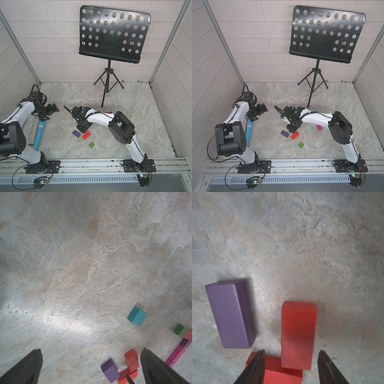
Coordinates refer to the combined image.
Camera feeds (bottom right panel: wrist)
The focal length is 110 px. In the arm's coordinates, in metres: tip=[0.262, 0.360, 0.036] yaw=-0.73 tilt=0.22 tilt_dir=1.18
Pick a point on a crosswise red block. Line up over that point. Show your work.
Crosswise red block: pixel (284, 376)
Where the gripper would land: (291, 349)
Offset right in the picture: about -0.008 m
Offset up in the picture: about -0.038 m
Picture right, in the arm's axes = (cos(yaw), sin(yaw)) = (cos(-0.73), sin(-0.73)) = (0.745, -0.667)
Picture up, in the arm's axes = (-sin(yaw), cos(yaw)) = (0.667, 0.745)
Move = offset right * picture right + offset up * picture up = -0.008 * (0.745, -0.667) + (-0.038) * (0.667, 0.745) = (-0.031, -0.023) m
Goal = tip + move = (0.262, 0.360) + (-0.031, -0.023) = (0.231, 0.337) m
Length of the move = sqrt((-0.031)^2 + (-0.023)^2) = 0.039 m
Lined up already (within 0.02 m)? 0.039 >= 0.02, so no
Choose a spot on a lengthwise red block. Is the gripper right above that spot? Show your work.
Lengthwise red block: pixel (297, 325)
Where the gripper would land: (291, 349)
Offset right in the picture: about 0.006 m
Offset up in the picture: about 0.024 m
Picture right, in the arm's axes = (cos(yaw), sin(yaw)) = (cos(-0.73), sin(-0.73)) = (0.745, -0.667)
Picture up, in the arm's axes = (-sin(yaw), cos(yaw)) = (0.667, 0.745)
Move = offset right * picture right + offset up * picture up = 0.006 * (0.745, -0.667) + 0.024 * (0.667, 0.745) = (0.020, 0.014) m
Goal = tip + move = (0.262, 0.360) + (0.020, 0.014) = (0.282, 0.374) m
Length of the move = sqrt(0.020^2 + 0.014^2) = 0.024 m
Lined up (within 0.02 m)? 0.024 >= 0.02, so no
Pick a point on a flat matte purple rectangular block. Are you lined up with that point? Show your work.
Flat matte purple rectangular block: pixel (231, 315)
Where the gripper would land: (291, 349)
Offset right in the picture: about -0.056 m
Offset up in the picture: about 0.029 m
Picture right, in the arm's axes = (cos(yaw), sin(yaw)) = (cos(-0.73), sin(-0.73)) = (0.745, -0.667)
Picture up, in the arm's axes = (-sin(yaw), cos(yaw)) = (0.667, 0.745)
Move = offset right * picture right + offset up * picture up = -0.056 * (0.745, -0.667) + 0.029 * (0.667, 0.745) = (-0.022, 0.059) m
Goal = tip + move = (0.262, 0.360) + (-0.022, 0.059) = (0.240, 0.419) m
Length of the move = sqrt((-0.022)^2 + 0.059^2) = 0.063 m
Lined up (within 0.02 m)? 0.063 >= 0.02, so no
